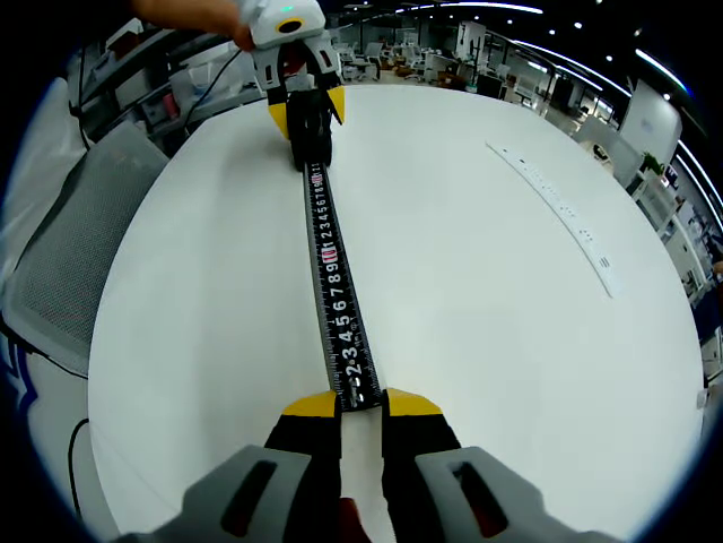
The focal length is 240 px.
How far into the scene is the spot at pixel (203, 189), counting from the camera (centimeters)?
Around 23.5 cm
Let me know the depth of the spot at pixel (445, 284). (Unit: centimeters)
Around 16.5 cm
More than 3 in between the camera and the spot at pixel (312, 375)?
Yes
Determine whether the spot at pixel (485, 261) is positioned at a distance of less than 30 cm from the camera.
Yes
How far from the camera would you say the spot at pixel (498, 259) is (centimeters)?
Around 17.8 cm
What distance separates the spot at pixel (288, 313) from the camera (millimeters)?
Around 151 mm
